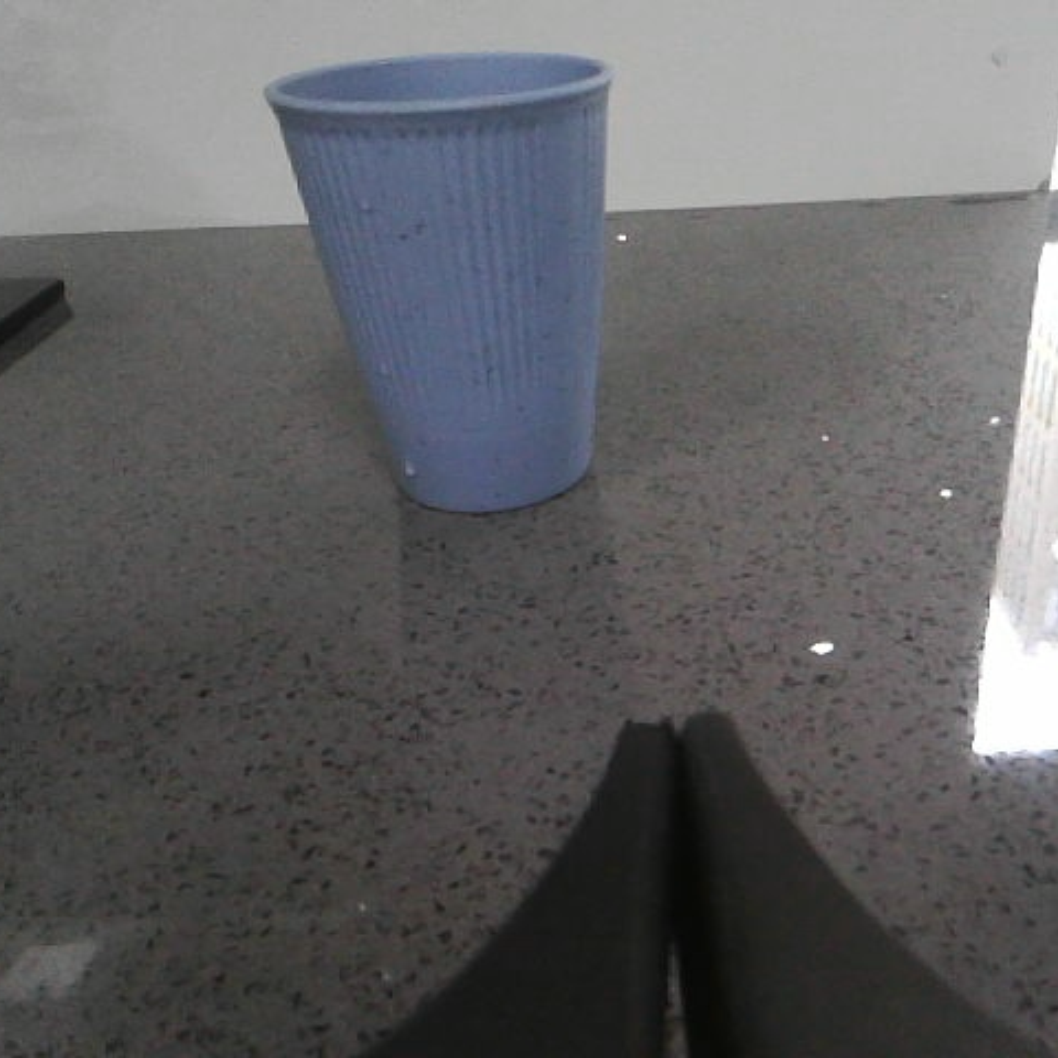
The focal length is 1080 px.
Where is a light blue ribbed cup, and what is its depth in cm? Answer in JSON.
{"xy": [450, 170], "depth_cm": 22.9}
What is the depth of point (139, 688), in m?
0.231
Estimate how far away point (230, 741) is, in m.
0.215
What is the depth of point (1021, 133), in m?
0.542
